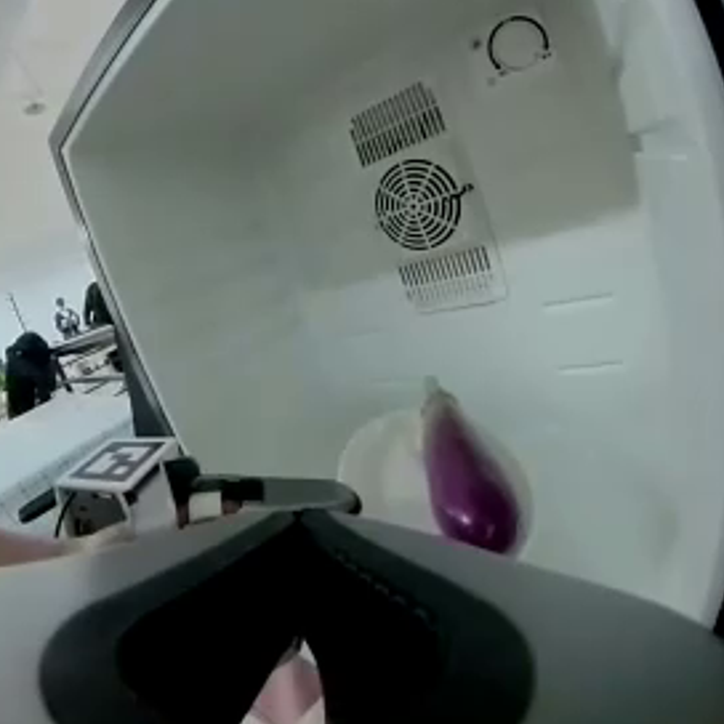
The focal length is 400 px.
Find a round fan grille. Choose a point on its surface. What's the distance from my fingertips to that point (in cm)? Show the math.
Where the fingertips would meet: at (281, 513), depth ≈ 10.7 cm
Round fan grille: at (419, 198), depth ≈ 35.7 cm
Forward = object depth - fingertip depth = 35.7 - 10.7 = 25.0 cm
Right of the fingertips ≈ 11.1 cm
Down from the fingertips ≈ -17.0 cm
Total distance = √(forward² + right² + down²) = √(25.0² + 11.1² + (-17.0)²) = 32.2 cm
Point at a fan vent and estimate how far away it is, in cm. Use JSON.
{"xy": [400, 121], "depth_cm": 33.8}
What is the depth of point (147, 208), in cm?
35.9
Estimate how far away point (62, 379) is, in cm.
249.1
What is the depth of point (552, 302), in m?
0.316
